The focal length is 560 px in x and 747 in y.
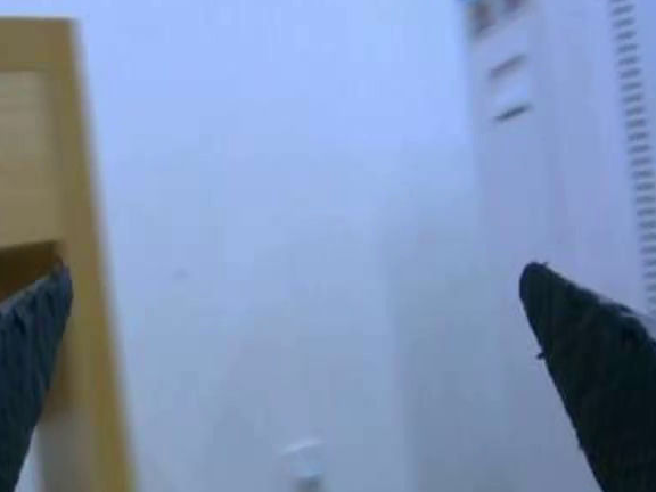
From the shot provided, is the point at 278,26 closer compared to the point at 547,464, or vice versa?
the point at 547,464

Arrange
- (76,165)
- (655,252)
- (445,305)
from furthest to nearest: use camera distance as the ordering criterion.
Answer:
1. (445,305)
2. (655,252)
3. (76,165)

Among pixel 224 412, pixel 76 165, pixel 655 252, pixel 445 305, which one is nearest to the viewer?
pixel 76 165

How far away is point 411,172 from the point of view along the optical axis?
1400 millimetres

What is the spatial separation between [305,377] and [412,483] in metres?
0.346

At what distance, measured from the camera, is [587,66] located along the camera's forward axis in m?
0.869

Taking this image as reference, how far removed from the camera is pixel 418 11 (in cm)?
146.7

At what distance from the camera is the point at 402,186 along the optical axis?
1382mm

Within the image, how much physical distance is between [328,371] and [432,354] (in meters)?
0.297

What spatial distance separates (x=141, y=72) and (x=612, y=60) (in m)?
0.794

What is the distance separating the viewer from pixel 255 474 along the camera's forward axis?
1.113 metres

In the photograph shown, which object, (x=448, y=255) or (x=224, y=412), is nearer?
(x=224, y=412)

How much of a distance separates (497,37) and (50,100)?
2.713 ft

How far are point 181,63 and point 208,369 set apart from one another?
468 mm

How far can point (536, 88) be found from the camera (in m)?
0.936

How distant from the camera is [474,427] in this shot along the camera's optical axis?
1435 millimetres

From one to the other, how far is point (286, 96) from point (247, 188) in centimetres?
18.8

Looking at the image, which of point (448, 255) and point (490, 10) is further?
point (448, 255)

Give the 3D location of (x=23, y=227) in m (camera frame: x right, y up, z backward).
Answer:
(-0.175, 0.009, -0.300)

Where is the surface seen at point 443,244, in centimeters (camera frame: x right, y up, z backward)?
(28.4, 0.2, -143.7)

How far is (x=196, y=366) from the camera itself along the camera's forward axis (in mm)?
1068

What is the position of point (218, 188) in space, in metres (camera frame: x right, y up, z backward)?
(-0.227, 0.089, -1.127)

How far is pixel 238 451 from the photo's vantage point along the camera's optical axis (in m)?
1.099
